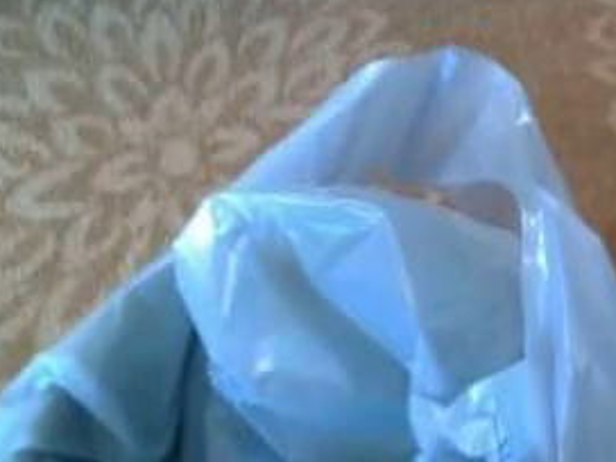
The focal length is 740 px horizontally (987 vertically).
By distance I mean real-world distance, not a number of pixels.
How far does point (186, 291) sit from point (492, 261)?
0.350 ft

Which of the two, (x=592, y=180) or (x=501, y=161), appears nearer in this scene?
(x=501, y=161)

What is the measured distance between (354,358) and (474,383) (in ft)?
0.15

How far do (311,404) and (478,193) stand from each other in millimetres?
102

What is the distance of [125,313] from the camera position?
273mm

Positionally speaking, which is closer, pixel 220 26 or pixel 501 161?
pixel 501 161

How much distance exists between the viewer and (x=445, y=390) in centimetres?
23.2

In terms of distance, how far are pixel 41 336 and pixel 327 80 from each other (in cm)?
28.4

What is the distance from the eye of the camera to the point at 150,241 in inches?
24.22

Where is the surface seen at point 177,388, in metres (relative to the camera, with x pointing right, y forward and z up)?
(-0.046, 0.283, -0.043)

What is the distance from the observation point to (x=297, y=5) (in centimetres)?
73.7

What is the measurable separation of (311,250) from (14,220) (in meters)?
0.43

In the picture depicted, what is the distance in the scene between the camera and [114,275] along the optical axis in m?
0.60

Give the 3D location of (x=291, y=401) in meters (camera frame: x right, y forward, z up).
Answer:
(-0.005, 0.261, -0.044)

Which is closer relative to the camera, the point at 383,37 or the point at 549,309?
the point at 549,309

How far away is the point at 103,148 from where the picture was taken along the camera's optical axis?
0.66 metres

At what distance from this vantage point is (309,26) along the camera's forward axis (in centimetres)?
72.3

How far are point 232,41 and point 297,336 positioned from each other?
485 millimetres

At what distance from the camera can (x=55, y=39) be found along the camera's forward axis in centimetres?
72.9

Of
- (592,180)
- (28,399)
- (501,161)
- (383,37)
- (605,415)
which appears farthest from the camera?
(383,37)

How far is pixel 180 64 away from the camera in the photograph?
70.5cm

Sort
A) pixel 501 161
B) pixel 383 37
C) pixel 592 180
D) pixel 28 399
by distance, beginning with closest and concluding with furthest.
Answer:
pixel 28 399, pixel 501 161, pixel 592 180, pixel 383 37

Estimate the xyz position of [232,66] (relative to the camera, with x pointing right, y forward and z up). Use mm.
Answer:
(-64, 703, 111)
